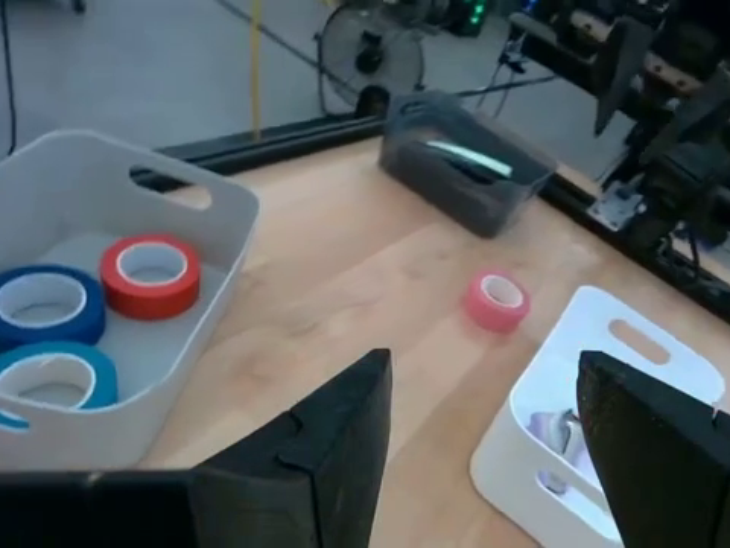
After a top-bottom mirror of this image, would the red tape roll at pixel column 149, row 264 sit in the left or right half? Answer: Left.
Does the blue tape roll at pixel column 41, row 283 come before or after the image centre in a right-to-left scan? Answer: After.
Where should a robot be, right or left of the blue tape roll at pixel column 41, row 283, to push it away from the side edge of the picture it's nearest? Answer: Left.
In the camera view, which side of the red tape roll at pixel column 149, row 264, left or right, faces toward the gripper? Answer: Right.
